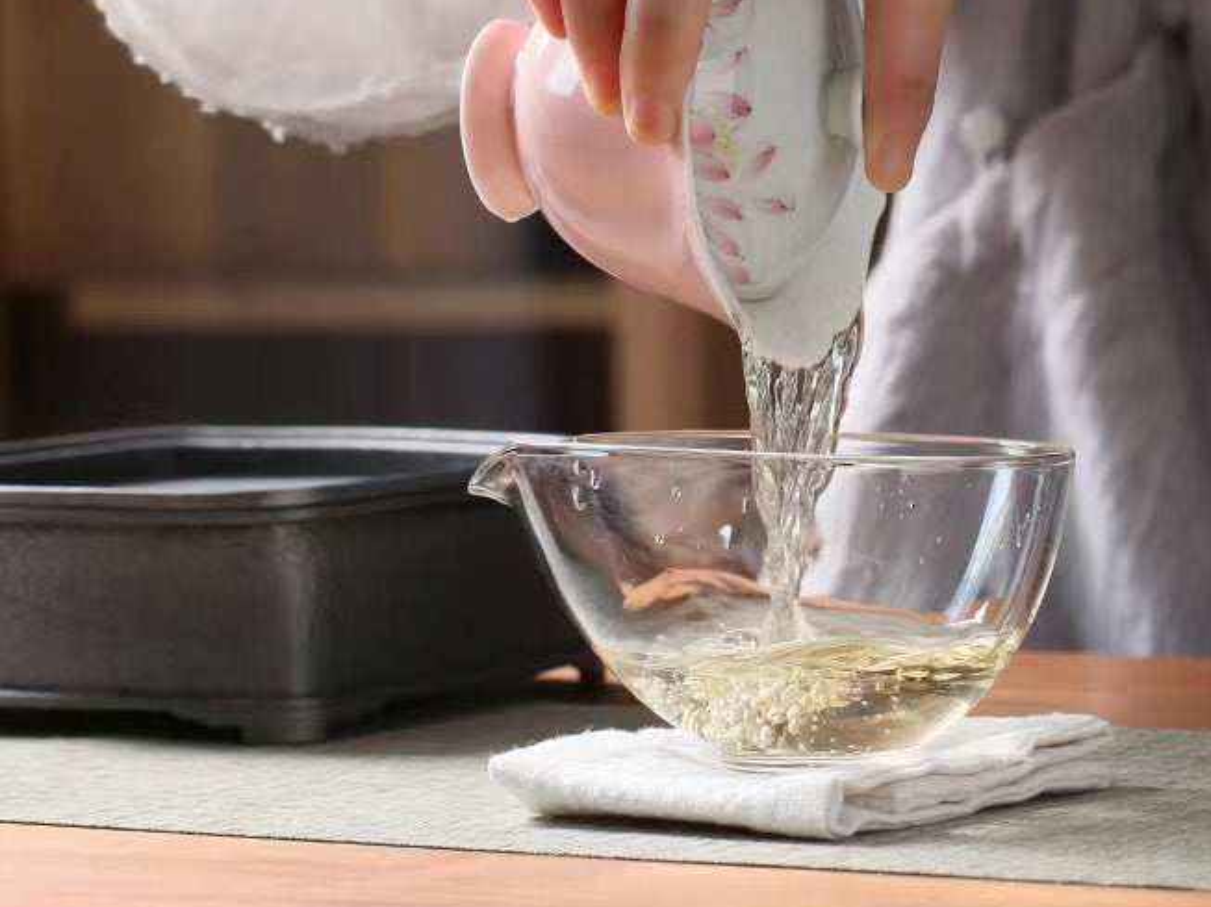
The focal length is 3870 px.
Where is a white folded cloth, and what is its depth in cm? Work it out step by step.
Position in the image: (807, 792)
Endpoints: (496, 781), (1102, 770)
Apparent size = √((1102 − 496)² + (781 − 770)²) = 606 px
True size ≈ 12.3 cm
Depth = focal length × true size / apparent size = 3870 × 12.3 / 606 = 78.5 cm
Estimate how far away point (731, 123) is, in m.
0.827
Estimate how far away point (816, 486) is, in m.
0.802
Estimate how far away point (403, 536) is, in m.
0.910
